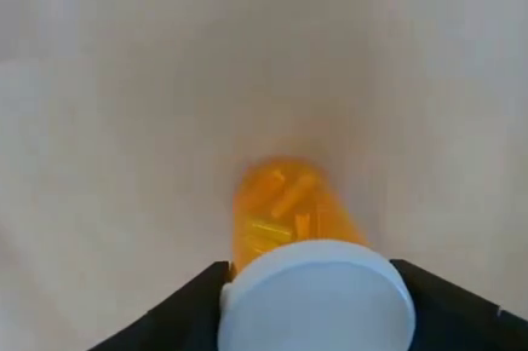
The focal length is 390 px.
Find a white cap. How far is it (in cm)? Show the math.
Location: (315, 334)
Edge pixels: (221, 324), (414, 324)
Span in the image = 414 − 221 = 193 px
Real span ≈ 4.1 cm
Distance from the camera = focal length × real span ÷ span in the image = 390 × 4.1 ÷ 193 = 8.3 cm
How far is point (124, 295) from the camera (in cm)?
16.8
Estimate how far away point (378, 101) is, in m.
0.13
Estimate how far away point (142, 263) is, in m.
0.16
